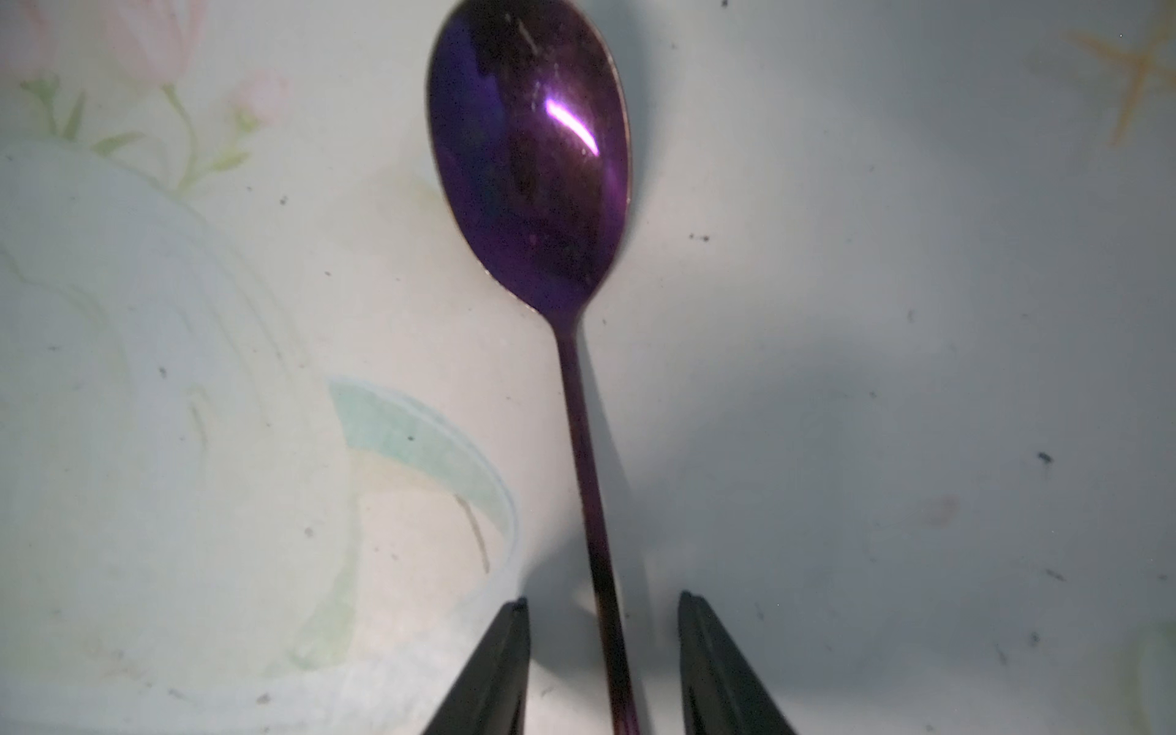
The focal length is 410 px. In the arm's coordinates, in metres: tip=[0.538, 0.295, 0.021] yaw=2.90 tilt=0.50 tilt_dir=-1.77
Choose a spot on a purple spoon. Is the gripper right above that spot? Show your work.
Purple spoon: at (528, 126)
Spot straight below the gripper: (590, 604)
Offset right in the image ≈ -0.014 m
Offset up in the image ≈ 0.099 m
Image right, in the arm's axes = (cos(yaw), sin(yaw)) = (cos(2.90), sin(2.90)) = (-0.971, 0.239)
Image up, in the arm's axes = (-sin(yaw), cos(yaw)) = (-0.239, -0.971)
Move = offset right × image right + offset up × image up = -0.014 × (-0.971, 0.239) + 0.099 × (-0.239, -0.971) = (-0.010, -0.099) m
Goal = tip + move = (0.538, 0.295) + (-0.010, -0.099) = (0.528, 0.196) m
Distance to move = √((-0.010)² + (-0.099)²) = 0.100 m
Lined up (within 0.02 m)? 0.100 ≥ 0.02, so no
